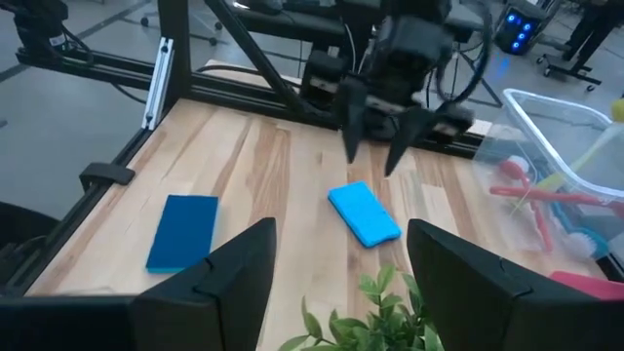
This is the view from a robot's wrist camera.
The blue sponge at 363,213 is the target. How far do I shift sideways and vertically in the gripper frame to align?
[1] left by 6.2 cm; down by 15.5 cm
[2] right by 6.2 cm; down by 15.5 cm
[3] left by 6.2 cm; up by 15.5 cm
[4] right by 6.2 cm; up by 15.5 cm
2

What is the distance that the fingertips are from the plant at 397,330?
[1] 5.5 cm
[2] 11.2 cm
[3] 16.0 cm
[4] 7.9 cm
3

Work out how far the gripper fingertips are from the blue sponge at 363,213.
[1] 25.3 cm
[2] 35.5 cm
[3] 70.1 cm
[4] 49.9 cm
2

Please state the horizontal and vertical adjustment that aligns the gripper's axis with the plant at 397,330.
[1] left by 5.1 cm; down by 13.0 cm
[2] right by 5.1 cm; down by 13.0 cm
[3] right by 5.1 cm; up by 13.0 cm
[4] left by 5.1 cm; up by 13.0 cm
2

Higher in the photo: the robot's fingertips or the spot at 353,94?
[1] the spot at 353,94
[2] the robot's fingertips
1

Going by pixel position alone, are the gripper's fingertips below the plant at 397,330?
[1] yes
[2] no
2

